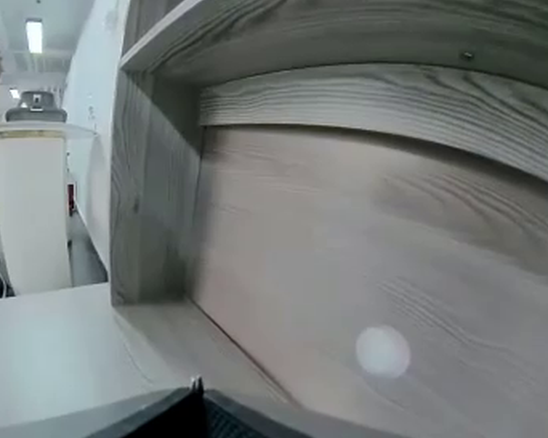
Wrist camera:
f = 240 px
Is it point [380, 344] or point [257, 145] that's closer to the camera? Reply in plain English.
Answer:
When point [380, 344] and point [257, 145] are compared by distance to the camera, the closer is point [380, 344].
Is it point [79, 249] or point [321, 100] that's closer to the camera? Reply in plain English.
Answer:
When point [79, 249] and point [321, 100] are compared by distance to the camera, the closer is point [321, 100].
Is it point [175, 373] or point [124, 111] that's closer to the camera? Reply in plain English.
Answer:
When point [175, 373] and point [124, 111] are compared by distance to the camera, the closer is point [175, 373].
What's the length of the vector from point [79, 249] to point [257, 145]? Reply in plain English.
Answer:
The distance from point [79, 249] to point [257, 145] is 1448 mm.
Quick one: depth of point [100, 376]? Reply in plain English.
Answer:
The distance from the camera to point [100, 376] comes out to 180 mm.
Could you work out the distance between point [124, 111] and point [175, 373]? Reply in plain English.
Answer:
From point [124, 111] to point [175, 373] it is 324 mm.
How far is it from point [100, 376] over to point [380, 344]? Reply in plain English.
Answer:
A string stretched from point [100, 376] to point [380, 344] would measure 289 mm.
